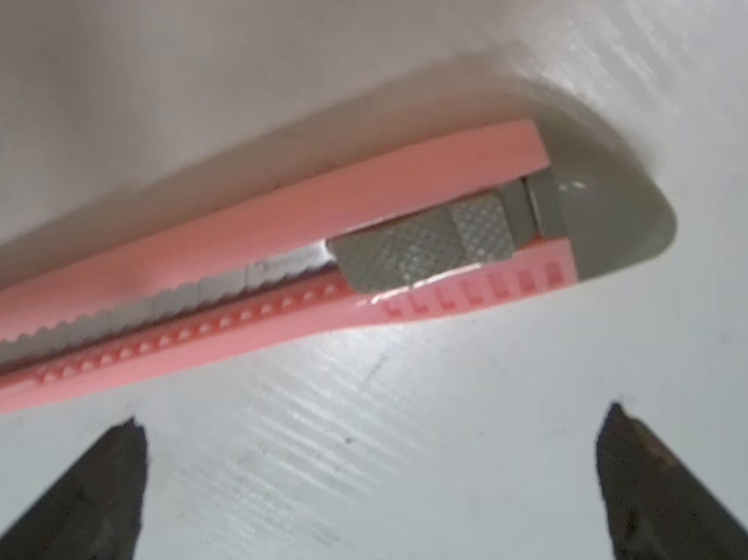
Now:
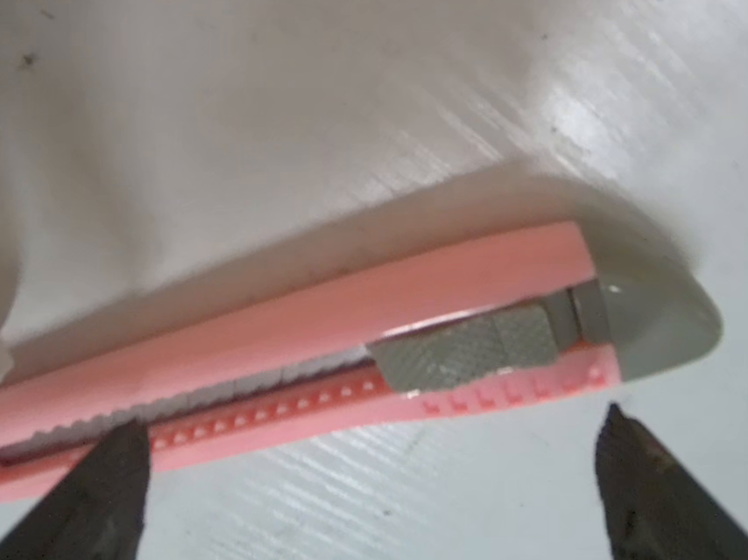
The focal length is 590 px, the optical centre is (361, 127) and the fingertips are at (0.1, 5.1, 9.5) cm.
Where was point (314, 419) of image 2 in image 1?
[277, 324]
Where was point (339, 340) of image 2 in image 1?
[303, 241]
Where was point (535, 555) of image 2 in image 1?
[494, 480]
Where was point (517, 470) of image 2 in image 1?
[479, 391]
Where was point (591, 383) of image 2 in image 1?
[548, 283]
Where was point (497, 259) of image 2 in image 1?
[456, 154]
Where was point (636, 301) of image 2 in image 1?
[592, 198]
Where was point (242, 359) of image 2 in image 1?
[207, 263]
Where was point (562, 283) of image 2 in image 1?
[517, 173]
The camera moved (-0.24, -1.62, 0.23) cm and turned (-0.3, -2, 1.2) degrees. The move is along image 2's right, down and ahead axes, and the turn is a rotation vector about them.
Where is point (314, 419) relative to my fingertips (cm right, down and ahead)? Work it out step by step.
Match in image 1: (277, 324)
Lens distortion: small
Without the rotation = (277, 324) rotated by (0.3, 2, -1.2) degrees = (302, 321)
Disparity in y = 321 - 419 = -98 px
Pixels from centre = 321 - 127 = 194 px
Depth = (focal length * move down - pixels from centre * move ahead) / disparity = (590 * (-1.62) - 194 * 0.23) / (-98) = (-955.8 - 44.62) / (-98) = -1000.42 / (-98) = 10.2 cm
Right of the camera ~ -0.8 cm
Down from the camera ~ 4.7 cm
From the fingertips = (right, down, depth) - fingertips = (-0.8, 4.7, 10.2) - (0.1, 5.1, 9.5) = (-0.9, -0.4, 0.7) cm
Would the fingertips close on that exact spot? maybe
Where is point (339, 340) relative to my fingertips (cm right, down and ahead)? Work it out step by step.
Match in image 1: (303, 241)
Lens distortion: small
Without the rotation = (303, 241) rotated by (0.3, 2, -1.2) degrees = (326, 238)
Disparity in y = 238 - 340 = -102 px
Pixels from centre = 238 - 127 = 111 px
Depth = (focal length * move down - pixels from centre * move ahead) / disparity = (590 * (-1.62) - 111 * 0.23) / (-102) = (-955.8 - 25.53) / (-102) = -981.33 / (-102) = 9.6 cm
Right of the camera ~ -0.4 cm
Down from the camera ~ 3.3 cm
From the fingertips = (right, down, depth) - fingertips = (-0.4, 3.3, 9.6) - (0.1, 5.1, 9.5) = (-0.5, -1.8, 0.1) cm
Would the fingertips close on that exact spot? maybe
